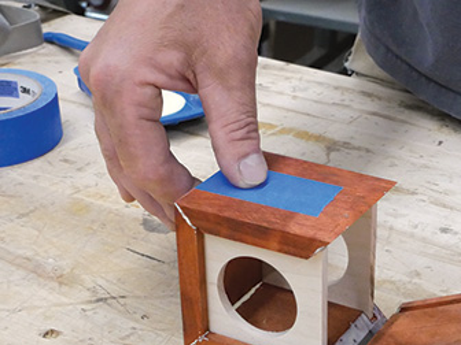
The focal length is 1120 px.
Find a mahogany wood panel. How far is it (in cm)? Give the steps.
Pixel: (281, 219)
Edges: (194, 222), (394, 184)
Span in pixels = √((394 - 194)² + (222 - 184)²) = 204 px
Actual span ≈ 9.1 cm
Depth = focal length · actual span / span in pixels = 1120 · 9.1 / 204 = 50.0 cm
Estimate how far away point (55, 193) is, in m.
0.667
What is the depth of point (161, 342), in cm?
55.2
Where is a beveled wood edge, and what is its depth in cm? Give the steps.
Pixel: (191, 279)
Edges: (177, 207), (195, 340)
Span in pixels = √((195 - 177)² + (340 - 207)²) = 134 px
Actual span ≈ 6.3 cm
Depth = focal length · actual span / span in pixels = 1120 · 6.3 / 134 = 52.7 cm
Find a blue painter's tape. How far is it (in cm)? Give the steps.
Pixel: (277, 192)
Edges: (199, 185), (334, 197)
Span in pixels = √((334 - 199)² + (197 - 185)²) = 136 px
Actual span ≈ 6.2 cm
Depth = focal length · actual span / span in pixels = 1120 · 6.2 / 136 = 51.1 cm
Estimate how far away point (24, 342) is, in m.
0.545
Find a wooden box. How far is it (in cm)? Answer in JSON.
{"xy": [298, 290], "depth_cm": 50.7}
